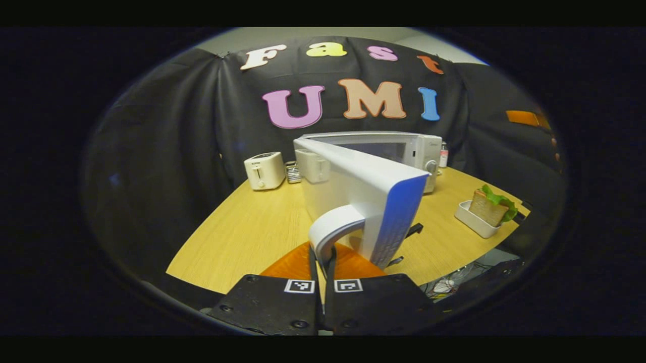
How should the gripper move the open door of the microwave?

It should hold the door firmly by its handle and swing it gently about its hinge.

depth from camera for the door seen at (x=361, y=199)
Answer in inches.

around 4.3 inches

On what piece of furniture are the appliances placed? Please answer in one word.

Table

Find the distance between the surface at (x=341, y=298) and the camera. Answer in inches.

around 2.4 inches

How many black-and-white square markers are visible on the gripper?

Two markers

